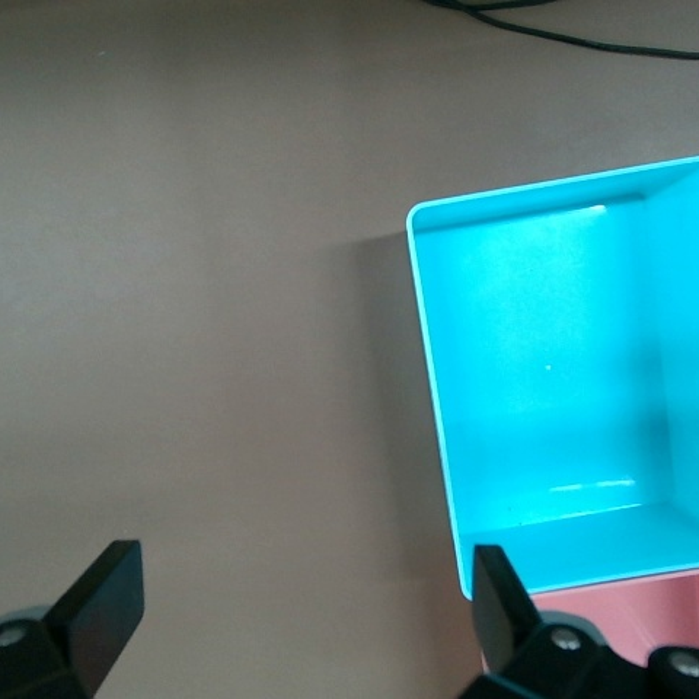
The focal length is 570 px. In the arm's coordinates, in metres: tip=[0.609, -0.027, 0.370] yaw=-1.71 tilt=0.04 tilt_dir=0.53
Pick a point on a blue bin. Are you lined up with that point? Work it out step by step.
Blue bin: pixel (577, 297)
Spot straight below the gripper: (343, 380)
Gap right in the picture ~ 0.219 m
Gap up in the picture ~ 0.075 m
Picture right, in the arm's axes = (cos(yaw), sin(yaw)) = (cos(-1.71), sin(-1.71)) = (-0.139, -0.990)
Picture up, in the arm's axes = (-sin(yaw), cos(yaw)) = (0.990, -0.139)
Move = gap right * picture right + gap up * picture up = 0.219 * (-0.139, -0.990) + 0.075 * (0.990, -0.139) = (0.044, -0.227) m
Target = tip + move = (0.609, -0.027) + (0.044, -0.227) = (0.653, -0.254) m
Distance to move = sqrt(0.044**2 + (-0.227)**2) = 0.231 m
Lined up (within 0.02 m)? 0.231 >= 0.02, so no
